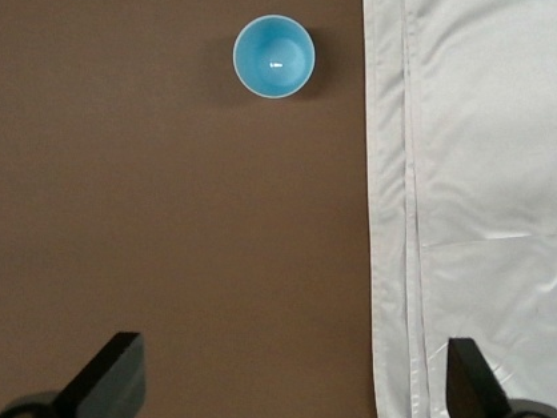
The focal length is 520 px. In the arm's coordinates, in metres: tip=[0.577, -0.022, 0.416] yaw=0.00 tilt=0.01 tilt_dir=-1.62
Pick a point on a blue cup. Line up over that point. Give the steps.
Blue cup: pixel (273, 48)
Spot straight below the gripper: (320, 184)
Gap right in the image ≈ -0.048 m
Gap up in the image ≈ 0.150 m
Image right, in the arm's axes = (cos(yaw), sin(yaw)) = (cos(0.00), sin(0.00)) = (1.000, 0.000)
Image up, in the arm's axes = (-sin(yaw), cos(yaw)) = (0.000, 1.000)
Move = gap right * image right + gap up * image up = -0.048 * (1.000, 0.000) + 0.150 * (0.000, 1.000) = (-0.048, 0.150) m
Target = tip + move = (0.577, -0.022) + (-0.048, 0.150) = (0.529, 0.128) m
Length of the move = sqrt((-0.048)^2 + 0.150^2) = 0.157 m
Lined up before the move (within 0.02 m)? 0.157 >= 0.02, so no
